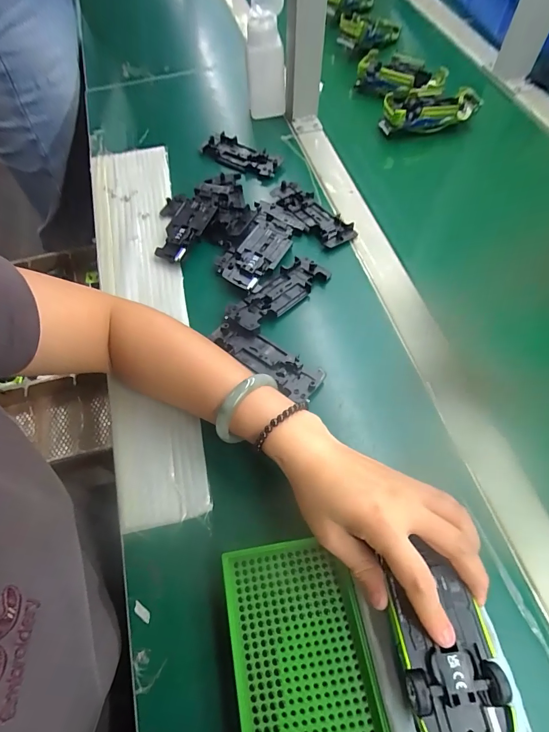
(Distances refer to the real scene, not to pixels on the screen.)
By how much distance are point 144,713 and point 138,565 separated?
9.7 centimetres

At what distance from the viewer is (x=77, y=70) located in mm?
753

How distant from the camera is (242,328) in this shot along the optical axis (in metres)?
0.392

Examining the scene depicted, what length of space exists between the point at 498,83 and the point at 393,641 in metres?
0.780

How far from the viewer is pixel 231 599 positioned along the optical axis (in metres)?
0.248

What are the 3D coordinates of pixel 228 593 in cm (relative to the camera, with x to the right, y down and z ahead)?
(-3.5, 17.0, 25.0)

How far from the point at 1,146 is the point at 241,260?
63.0cm

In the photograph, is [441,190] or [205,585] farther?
[441,190]

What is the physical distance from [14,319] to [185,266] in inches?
9.00

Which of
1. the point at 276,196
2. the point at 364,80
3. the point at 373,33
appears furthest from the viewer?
the point at 373,33

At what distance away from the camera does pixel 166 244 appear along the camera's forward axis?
0.459 m

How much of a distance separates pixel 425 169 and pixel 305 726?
2.254 ft

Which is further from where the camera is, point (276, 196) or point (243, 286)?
point (276, 196)

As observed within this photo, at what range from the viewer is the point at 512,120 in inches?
23.20

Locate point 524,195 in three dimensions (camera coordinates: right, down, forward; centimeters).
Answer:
(34.4, -22.8, 57.1)

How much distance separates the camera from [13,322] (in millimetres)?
244

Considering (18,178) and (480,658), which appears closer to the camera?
(480,658)

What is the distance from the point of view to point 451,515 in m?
0.226

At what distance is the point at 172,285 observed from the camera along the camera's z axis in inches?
17.12

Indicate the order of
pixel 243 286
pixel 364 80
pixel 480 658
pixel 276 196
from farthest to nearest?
pixel 364 80 → pixel 276 196 → pixel 243 286 → pixel 480 658

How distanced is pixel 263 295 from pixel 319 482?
0.236 metres

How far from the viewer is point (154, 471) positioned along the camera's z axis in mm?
310

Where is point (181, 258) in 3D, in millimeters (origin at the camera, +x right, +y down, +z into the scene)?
(-111, -119, 448)
